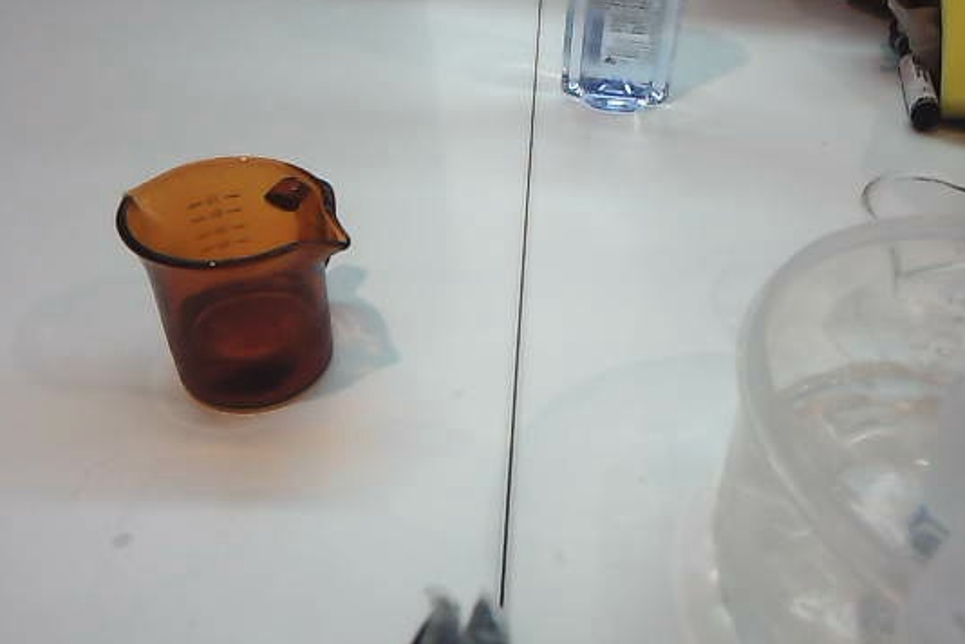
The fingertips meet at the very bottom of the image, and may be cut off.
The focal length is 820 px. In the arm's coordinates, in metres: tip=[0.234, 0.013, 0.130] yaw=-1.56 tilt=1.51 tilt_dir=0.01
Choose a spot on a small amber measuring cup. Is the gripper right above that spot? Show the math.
Small amber measuring cup: at (234, 236)
Spot straight below the gripper: below the image
Error right in the image ~ -0.094 m
Error up in the image ~ 0.179 m
Image right, in the arm's axes = (cos(yaw), sin(yaw)) = (cos(-1.56), sin(-1.56)) = (0.011, -1.000)
Image up, in the arm's axes = (-sin(yaw), cos(yaw)) = (1.000, 0.011)
Move = error right * image right + error up * image up = -0.094 * (0.011, -1.000) + 0.179 * (1.000, 0.011) = (0.178, 0.096) m
New position = tip + move = (0.234, 0.013) + (0.178, 0.096) = (0.412, 0.109) m
Length of the move = sqrt(0.178**2 + 0.096**2) = 0.202 m
Lined up (within 0.02 m)? 0.202 >= 0.02, so no
